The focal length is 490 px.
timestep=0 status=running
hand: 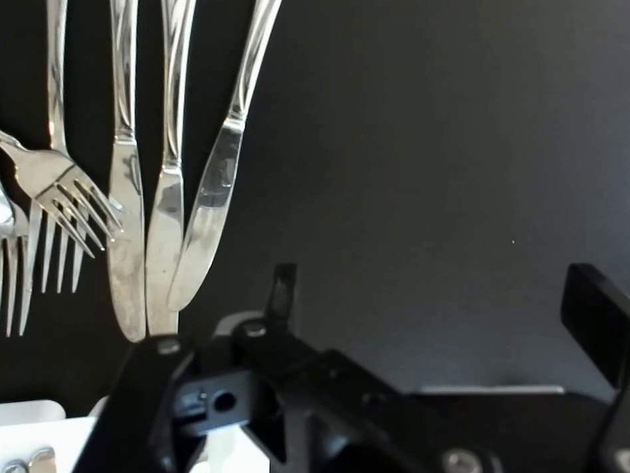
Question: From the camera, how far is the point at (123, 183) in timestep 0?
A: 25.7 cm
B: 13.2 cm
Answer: A

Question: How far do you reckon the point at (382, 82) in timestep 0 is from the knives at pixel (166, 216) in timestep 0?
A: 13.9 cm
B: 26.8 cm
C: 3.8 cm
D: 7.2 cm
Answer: A

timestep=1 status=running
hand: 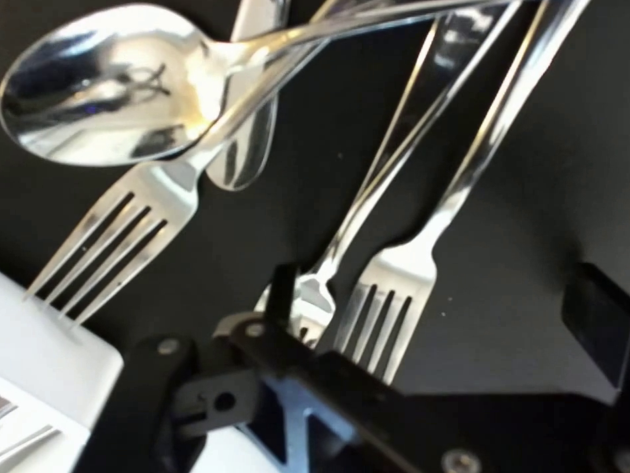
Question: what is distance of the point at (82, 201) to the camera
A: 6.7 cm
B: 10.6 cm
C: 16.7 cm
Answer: C

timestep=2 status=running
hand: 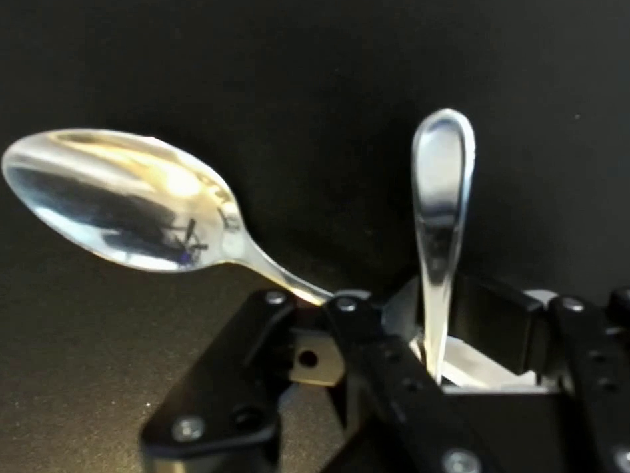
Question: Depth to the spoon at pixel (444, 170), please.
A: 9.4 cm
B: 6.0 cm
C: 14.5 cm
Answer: C

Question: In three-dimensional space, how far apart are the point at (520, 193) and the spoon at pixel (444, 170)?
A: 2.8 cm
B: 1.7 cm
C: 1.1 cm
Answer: A

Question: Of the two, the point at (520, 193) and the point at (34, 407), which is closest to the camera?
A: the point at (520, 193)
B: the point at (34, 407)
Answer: A

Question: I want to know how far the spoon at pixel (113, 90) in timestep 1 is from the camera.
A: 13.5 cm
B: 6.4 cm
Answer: A

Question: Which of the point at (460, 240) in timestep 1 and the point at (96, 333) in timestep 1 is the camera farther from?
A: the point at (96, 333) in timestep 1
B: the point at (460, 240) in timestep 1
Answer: A

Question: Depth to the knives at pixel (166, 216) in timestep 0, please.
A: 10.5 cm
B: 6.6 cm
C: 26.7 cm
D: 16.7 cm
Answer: C

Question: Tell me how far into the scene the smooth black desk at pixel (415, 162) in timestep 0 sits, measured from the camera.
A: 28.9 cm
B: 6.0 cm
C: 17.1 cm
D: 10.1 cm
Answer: A

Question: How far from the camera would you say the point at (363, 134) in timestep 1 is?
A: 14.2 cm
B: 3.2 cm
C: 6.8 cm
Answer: A

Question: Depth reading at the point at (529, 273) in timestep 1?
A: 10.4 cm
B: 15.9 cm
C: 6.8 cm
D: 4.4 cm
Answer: B

